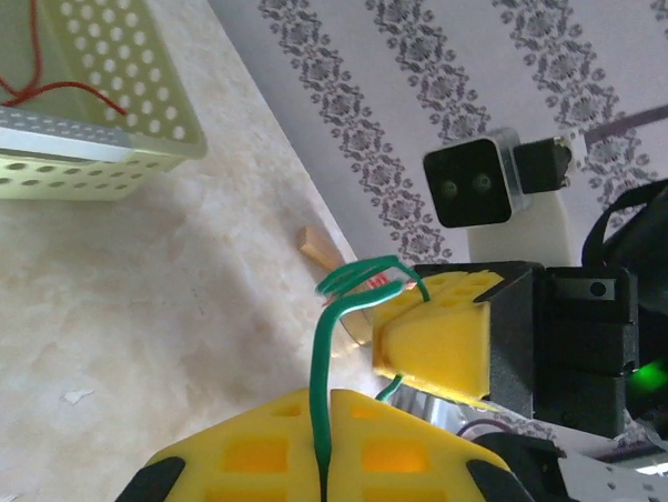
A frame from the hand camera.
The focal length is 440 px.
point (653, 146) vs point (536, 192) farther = point (653, 146)
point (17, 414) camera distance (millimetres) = 196
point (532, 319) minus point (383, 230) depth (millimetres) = -495
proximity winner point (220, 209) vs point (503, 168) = point (503, 168)
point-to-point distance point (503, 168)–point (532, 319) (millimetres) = 68
